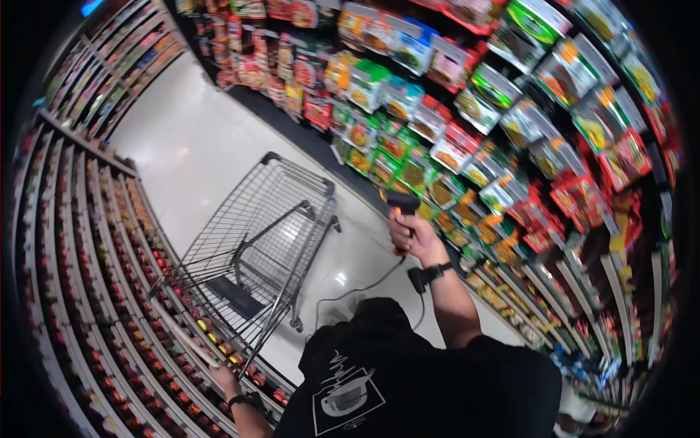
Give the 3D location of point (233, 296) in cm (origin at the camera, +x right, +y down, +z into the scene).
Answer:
(-50.9, 33.3, 84.5)

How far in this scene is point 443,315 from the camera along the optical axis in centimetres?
46.5

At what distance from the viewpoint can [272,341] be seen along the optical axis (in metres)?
1.439

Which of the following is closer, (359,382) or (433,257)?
(359,382)

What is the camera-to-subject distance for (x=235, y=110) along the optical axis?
1766 millimetres

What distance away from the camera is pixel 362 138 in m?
1.030

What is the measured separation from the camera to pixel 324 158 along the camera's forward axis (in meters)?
1.663

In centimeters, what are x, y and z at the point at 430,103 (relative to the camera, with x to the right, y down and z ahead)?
(26.6, -38.4, 62.9)

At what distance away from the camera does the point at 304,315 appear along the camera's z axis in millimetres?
1506

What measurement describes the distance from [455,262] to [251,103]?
2164 millimetres

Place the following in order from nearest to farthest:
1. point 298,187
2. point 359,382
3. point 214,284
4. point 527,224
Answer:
point 359,382 < point 527,224 < point 214,284 < point 298,187

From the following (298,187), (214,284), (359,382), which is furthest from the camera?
(298,187)

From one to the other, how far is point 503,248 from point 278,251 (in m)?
1.148

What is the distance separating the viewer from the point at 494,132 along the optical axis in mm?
660

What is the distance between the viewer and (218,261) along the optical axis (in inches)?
39.42

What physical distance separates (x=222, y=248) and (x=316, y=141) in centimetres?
108.5

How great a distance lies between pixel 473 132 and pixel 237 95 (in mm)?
2125

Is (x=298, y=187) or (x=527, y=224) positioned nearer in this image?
(x=527, y=224)

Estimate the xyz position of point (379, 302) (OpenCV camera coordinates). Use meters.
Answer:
(0.123, 0.338, 0.867)

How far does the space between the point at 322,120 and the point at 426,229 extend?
3.032ft

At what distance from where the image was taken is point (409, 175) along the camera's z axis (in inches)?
39.98

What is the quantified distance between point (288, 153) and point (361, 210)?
0.737m
